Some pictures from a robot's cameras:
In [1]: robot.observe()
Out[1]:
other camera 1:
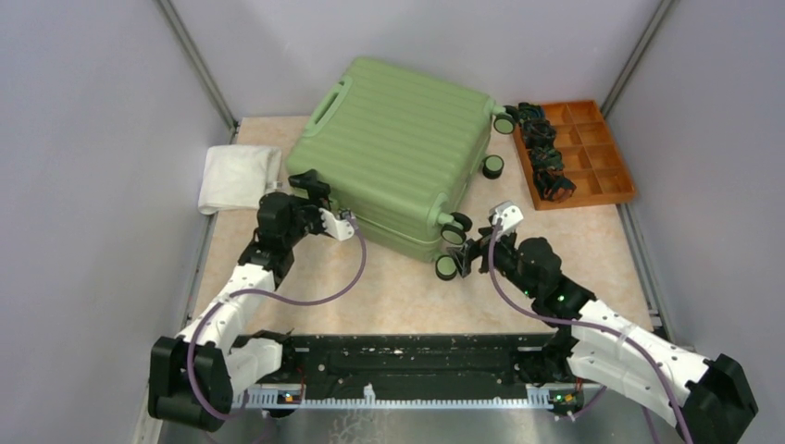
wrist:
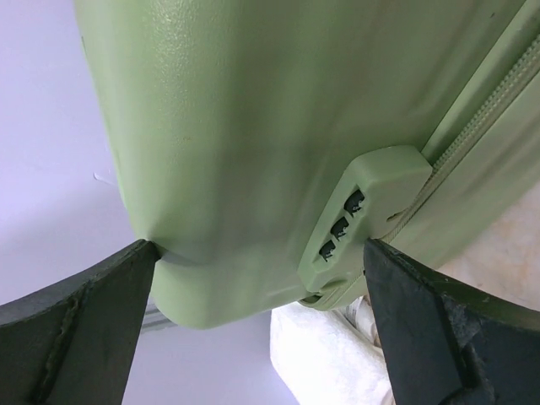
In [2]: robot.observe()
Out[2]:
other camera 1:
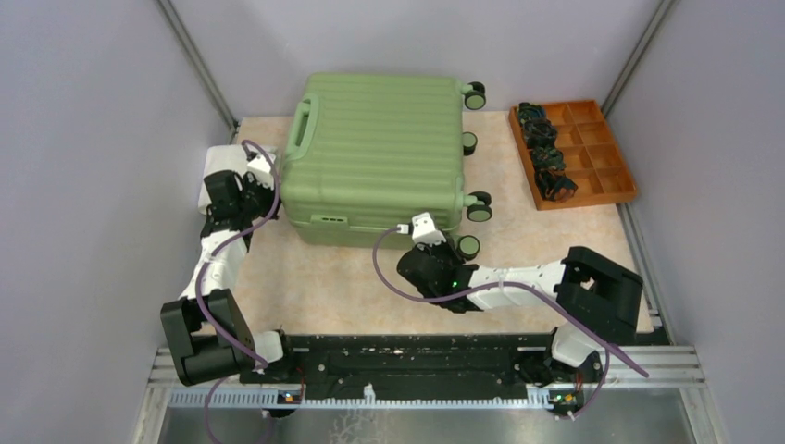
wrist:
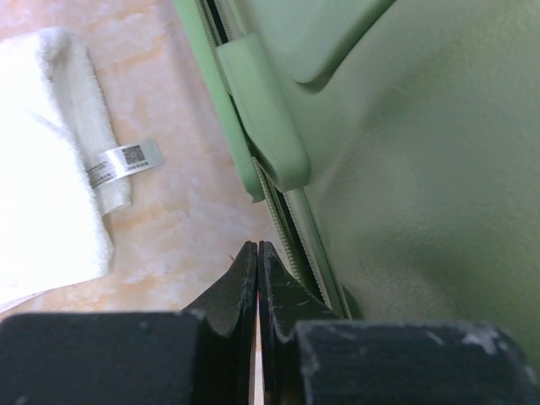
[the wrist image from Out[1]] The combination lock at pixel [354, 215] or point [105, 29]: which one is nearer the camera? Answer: point [105, 29]
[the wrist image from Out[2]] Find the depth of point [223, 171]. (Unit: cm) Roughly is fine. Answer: 30 cm
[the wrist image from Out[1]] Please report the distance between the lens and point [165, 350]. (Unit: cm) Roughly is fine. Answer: 57 cm
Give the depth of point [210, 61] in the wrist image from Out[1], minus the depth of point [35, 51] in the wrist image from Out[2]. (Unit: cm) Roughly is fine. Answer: -19 cm
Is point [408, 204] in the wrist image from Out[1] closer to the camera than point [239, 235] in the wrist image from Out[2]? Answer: yep
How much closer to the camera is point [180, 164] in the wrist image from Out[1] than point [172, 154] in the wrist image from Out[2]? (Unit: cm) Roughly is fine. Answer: 19 cm
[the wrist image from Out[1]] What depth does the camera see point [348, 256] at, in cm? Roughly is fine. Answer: 16 cm
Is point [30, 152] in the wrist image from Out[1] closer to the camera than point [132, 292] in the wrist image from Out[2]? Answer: nope
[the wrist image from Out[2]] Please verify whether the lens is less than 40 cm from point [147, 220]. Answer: yep
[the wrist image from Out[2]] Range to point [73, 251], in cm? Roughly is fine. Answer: 25 cm
